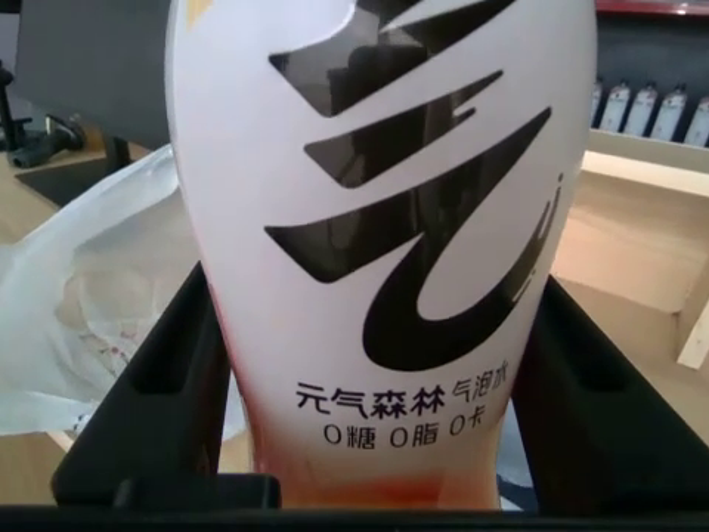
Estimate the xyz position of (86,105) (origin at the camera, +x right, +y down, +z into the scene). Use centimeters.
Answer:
(-39.5, -23.6, 68.9)

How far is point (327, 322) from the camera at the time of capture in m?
0.071

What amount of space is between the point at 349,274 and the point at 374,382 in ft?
0.065

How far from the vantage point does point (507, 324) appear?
79mm

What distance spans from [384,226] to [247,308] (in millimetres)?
27

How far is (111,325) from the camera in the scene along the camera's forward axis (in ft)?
1.450

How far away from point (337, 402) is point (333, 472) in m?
0.018

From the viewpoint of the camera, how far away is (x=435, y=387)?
0.257 ft

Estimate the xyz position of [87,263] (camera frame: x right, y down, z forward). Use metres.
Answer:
(-0.277, -0.002, 0.487)

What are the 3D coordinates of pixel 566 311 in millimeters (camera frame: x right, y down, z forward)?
(43, 9, 99)

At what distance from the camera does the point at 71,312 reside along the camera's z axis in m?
0.445

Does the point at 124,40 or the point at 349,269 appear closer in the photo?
the point at 349,269

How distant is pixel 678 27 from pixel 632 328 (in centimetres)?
171.7

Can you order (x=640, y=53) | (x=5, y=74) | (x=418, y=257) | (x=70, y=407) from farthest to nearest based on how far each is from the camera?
(x=640, y=53) > (x=5, y=74) > (x=70, y=407) > (x=418, y=257)

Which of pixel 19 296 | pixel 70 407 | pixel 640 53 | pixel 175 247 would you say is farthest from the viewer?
pixel 640 53

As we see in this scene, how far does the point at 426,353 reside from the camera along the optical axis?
74mm

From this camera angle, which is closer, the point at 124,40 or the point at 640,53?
the point at 124,40

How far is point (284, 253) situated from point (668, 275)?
23.62 inches

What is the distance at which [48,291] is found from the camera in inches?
17.32

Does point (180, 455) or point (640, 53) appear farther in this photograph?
point (640, 53)

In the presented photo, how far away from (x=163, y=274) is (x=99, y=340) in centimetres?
11.8

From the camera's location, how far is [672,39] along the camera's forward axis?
5.753ft

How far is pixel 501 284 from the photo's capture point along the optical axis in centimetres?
7.3
